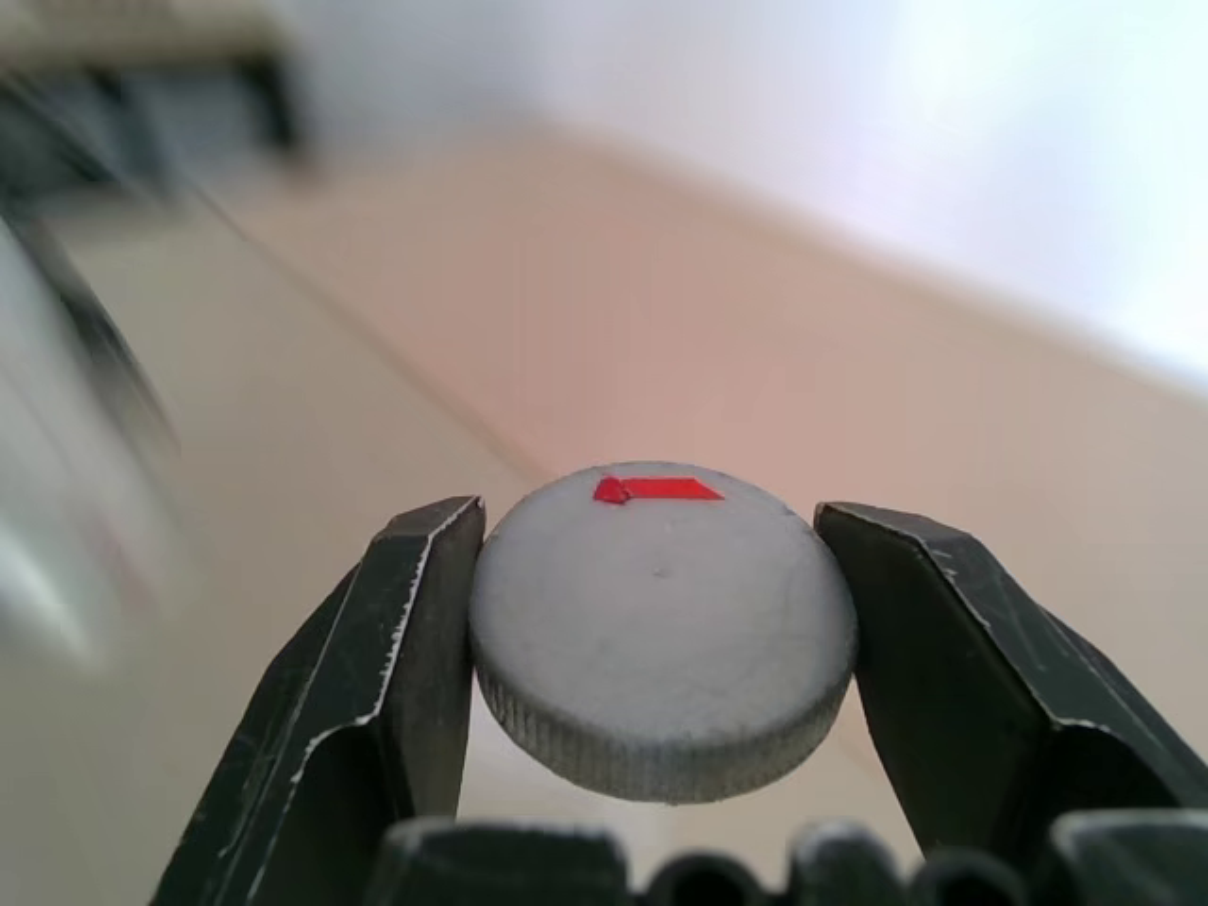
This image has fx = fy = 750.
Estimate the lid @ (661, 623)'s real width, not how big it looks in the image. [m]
0.043 m
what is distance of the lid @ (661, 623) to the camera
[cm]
8.3 cm
